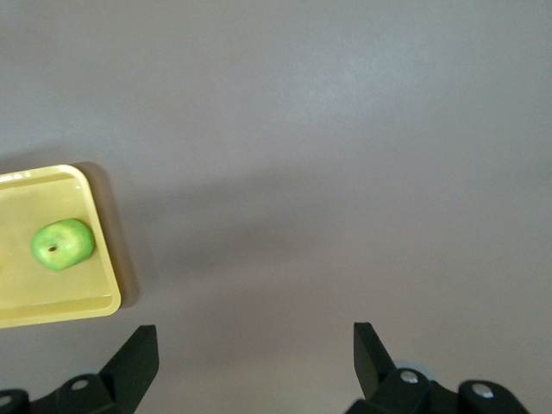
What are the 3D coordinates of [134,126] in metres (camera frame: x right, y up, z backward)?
(-0.224, 0.128, -0.520)

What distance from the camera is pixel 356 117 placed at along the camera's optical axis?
0.491 m

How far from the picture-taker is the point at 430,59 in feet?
1.526

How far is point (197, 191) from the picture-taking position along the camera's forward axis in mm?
536

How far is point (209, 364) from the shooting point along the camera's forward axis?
614 mm

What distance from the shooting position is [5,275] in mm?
597

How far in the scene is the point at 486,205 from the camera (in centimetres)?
50.7

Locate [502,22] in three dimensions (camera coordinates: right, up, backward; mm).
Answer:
(304, 251, -448)

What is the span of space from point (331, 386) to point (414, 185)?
15.38 inches

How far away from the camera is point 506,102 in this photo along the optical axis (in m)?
0.470

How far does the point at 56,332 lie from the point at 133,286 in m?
0.193

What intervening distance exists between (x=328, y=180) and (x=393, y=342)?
307 mm

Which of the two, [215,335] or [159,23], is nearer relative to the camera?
[159,23]

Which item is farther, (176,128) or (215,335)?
(215,335)

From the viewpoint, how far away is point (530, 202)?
50.0 cm

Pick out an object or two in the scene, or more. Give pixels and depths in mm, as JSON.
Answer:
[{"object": "apple", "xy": [62, 245], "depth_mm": 506}, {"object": "tray", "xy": [97, 304], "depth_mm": 582}]

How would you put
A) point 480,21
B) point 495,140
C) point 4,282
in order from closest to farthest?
point 480,21
point 495,140
point 4,282

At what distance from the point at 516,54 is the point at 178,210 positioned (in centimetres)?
54.5
